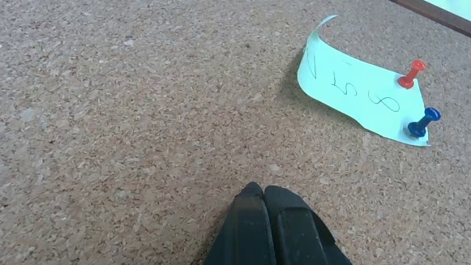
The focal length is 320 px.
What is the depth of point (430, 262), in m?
0.109
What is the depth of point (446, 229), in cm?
11.8
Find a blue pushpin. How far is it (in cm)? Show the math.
Pixel: (424, 121)
Edge pixels: (411, 134), (436, 109)
Size in pixels = sqrt((436 - 411)**2 + (134 - 109)**2) = 35 px
Physical size ~ 1.4 cm
Depth = focal length * physical size / size in pixels = 320 * 1.4 / 35 = 12.8 cm
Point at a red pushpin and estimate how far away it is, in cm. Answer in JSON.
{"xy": [413, 71], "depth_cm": 15.6}
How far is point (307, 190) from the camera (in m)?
0.115
